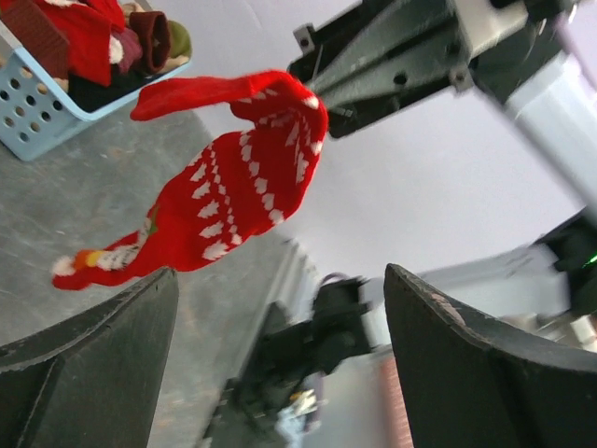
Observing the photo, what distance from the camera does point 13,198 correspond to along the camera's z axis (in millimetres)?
309

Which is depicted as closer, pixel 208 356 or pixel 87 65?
pixel 87 65

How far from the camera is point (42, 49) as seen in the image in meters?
0.313

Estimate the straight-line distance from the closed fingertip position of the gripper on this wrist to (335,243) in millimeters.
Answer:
634

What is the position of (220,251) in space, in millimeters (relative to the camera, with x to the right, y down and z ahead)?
(-39, 14, 198)

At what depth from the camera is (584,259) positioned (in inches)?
14.95

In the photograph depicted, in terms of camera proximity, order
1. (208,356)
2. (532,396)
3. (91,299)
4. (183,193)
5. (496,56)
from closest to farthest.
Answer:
1. (532,396)
2. (183,193)
3. (496,56)
4. (91,299)
5. (208,356)

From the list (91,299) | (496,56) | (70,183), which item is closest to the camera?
(496,56)

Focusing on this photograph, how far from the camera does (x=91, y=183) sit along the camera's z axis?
0.391 m

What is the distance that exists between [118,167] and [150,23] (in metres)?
0.160

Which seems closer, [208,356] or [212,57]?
[208,356]

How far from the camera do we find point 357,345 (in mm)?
438

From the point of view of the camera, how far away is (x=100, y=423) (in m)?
0.084

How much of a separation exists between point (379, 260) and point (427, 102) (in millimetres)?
299

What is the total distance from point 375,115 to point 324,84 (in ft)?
0.214

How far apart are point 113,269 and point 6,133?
20.2 cm

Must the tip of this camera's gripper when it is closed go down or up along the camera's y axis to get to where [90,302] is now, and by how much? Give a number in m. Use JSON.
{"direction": "down", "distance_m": 0.046}

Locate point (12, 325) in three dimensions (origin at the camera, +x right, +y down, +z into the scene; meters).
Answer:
(-0.194, 0.069, 0.264)

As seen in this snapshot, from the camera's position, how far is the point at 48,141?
1.043ft

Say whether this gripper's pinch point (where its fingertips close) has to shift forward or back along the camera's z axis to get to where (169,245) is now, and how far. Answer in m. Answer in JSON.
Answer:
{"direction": "forward", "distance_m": 0.057}

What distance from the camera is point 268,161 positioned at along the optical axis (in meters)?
0.192

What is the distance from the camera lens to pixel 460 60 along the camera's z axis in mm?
229

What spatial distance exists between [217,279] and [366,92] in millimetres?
340

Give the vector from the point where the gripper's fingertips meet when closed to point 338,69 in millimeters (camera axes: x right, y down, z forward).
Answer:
(28, -102, 69)

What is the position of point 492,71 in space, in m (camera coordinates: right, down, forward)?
(0.145, -0.114, 0.305)

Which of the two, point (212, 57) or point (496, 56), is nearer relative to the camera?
point (496, 56)

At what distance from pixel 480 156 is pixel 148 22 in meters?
0.540
